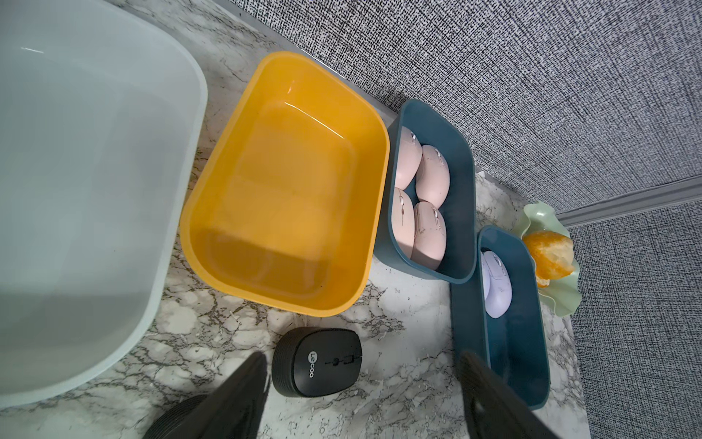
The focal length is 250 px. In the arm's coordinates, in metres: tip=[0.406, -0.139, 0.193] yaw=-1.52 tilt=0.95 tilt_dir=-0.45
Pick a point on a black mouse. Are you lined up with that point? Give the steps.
Black mouse: at (317, 361)
Going straight down, the gripper lands at: (256, 332)
Gap right in the picture: about 0.051 m
Gap up in the picture: about -0.024 m
Picture right, in the arm's axes = (cos(yaw), sin(yaw)) = (cos(-1.52), sin(-1.52)) = (0.051, -0.999)
Picture up, in the arm's axes = (-sin(yaw), cos(yaw)) = (0.999, 0.051)
Move = gap right * picture right + gap up * picture up = 0.051 * (0.051, -0.999) + (-0.024) * (0.999, 0.051) = (-0.021, -0.052) m
Goal = tip + move = (0.406, -0.139) + (-0.021, -0.052) = (0.385, -0.191) m
Length of the move = sqrt((-0.021)^2 + (-0.052)^2) = 0.056 m
Lined up (within 0.02 m)? 0.056 >= 0.02, so no
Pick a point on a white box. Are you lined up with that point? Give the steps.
White box: at (76, 170)
Going straight down, the gripper lands at: (256, 332)
Gap right in the picture: about -0.149 m
Gap up in the picture: about 0.117 m
Picture right, in the arm's axes = (cos(yaw), sin(yaw)) = (cos(-1.52), sin(-1.52)) = (0.051, -0.999)
Picture up, in the arm's axes = (-sin(yaw), cos(yaw)) = (0.999, 0.051)
Move = gap right * picture right + gap up * picture up = -0.149 * (0.051, -0.999) + 0.117 * (0.999, 0.051) = (0.109, 0.155) m
Goal = tip + move = (0.406, -0.139) + (0.109, 0.155) = (0.515, 0.016) m
Length of the move = sqrt(0.109^2 + 0.155^2) = 0.189 m
Lined up (within 0.02 m)? 0.189 >= 0.02, so no
